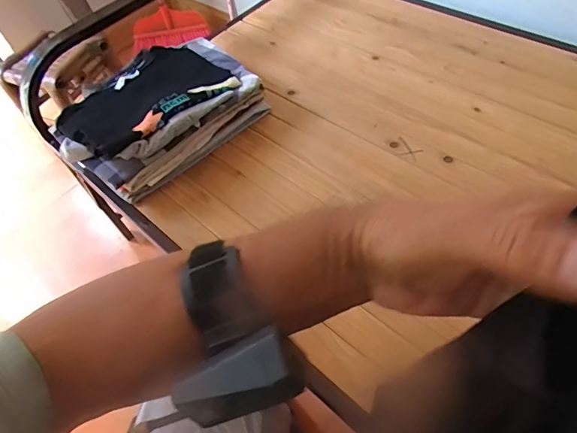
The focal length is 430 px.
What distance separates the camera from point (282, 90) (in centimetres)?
86.5

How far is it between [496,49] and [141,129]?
706mm

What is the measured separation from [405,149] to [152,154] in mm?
424

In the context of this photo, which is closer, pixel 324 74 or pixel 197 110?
pixel 197 110

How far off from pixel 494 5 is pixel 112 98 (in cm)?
108.5

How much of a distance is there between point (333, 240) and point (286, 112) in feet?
2.109

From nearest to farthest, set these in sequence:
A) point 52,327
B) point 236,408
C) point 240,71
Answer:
point 236,408 → point 52,327 → point 240,71

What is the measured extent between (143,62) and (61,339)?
0.726m

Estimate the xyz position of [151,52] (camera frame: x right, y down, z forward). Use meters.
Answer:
(-0.273, -0.325, 0.853)

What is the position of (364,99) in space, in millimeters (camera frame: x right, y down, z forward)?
(146, -225, 826)

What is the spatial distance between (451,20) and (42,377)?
3.277ft

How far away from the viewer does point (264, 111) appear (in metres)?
0.832

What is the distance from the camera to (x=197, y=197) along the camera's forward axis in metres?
0.732

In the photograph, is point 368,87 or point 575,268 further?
point 368,87

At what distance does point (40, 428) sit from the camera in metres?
0.243

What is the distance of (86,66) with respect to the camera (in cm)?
144.4

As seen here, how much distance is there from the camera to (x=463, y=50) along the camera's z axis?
0.876 meters

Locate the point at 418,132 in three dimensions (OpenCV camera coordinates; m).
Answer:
(0.228, -0.147, 0.753)

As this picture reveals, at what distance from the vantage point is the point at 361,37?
0.956 m

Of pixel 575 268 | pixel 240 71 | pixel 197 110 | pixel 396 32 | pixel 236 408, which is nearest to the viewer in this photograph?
pixel 575 268

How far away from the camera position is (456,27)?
0.920m

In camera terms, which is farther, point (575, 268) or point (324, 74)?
point (324, 74)

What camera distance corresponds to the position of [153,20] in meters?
1.659
